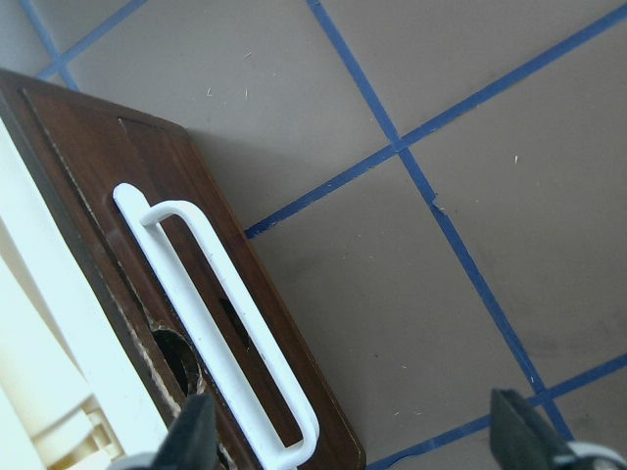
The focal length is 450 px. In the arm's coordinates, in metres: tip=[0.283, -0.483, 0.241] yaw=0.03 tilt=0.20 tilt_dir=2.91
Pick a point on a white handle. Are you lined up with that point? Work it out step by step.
White handle: at (142, 217)
Spot straight below the gripper: (383, 289)
Error right in the picture: about -0.125 m
Error up in the picture: about 0.066 m
Picture right, in the arm's axes = (cos(yaw), sin(yaw)) = (cos(0.03), sin(0.03)) = (1.000, 0.030)
Picture up, in the arm's axes = (-sin(yaw), cos(yaw)) = (-0.030, 1.000)
Move = error right * picture right + error up * picture up = -0.125 * (1.000, 0.030) + 0.066 * (-0.030, 1.000) = (-0.127, 0.062) m
Target = tip + move = (0.283, -0.483) + (-0.127, 0.062) = (0.156, -0.421) m
Length of the move = sqrt((-0.127)^2 + 0.062^2) = 0.141 m
Lined up (within 0.02 m)? 0.141 >= 0.02, so no
